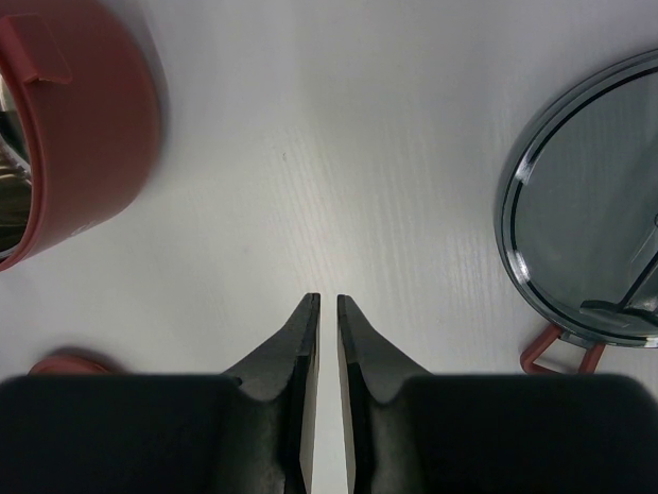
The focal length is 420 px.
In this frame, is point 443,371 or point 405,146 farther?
point 443,371

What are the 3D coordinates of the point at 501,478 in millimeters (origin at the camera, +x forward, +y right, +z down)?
(29, 12, 16)

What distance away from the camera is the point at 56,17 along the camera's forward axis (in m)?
0.174

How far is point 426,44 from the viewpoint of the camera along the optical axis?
7.72 inches

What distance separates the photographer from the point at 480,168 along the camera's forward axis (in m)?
0.211

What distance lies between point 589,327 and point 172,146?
10.06 inches

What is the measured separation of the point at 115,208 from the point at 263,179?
86 mm

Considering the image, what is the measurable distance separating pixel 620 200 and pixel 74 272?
0.352m

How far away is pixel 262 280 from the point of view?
0.890ft

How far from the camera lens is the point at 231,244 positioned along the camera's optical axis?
0.267 meters

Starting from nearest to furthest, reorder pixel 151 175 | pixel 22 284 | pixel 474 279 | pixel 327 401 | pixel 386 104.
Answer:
pixel 386 104
pixel 474 279
pixel 151 175
pixel 327 401
pixel 22 284

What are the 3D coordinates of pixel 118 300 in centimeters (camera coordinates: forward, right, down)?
(31.1, -15.8, 4.0)

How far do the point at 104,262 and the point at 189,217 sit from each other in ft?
0.281

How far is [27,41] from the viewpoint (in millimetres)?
152

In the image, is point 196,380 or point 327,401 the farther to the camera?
point 327,401

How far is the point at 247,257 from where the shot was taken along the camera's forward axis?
268 mm

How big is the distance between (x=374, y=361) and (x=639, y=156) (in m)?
0.176

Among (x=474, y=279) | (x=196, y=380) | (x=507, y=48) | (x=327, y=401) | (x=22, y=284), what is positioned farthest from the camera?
(x=22, y=284)

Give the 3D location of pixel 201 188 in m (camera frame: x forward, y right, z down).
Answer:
(0.257, -0.079, -0.036)

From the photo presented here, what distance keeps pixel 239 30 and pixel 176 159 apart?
0.277 ft

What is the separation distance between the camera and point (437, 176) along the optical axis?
218 millimetres

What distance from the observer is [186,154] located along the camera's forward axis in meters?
0.250

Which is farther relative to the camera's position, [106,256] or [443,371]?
[106,256]
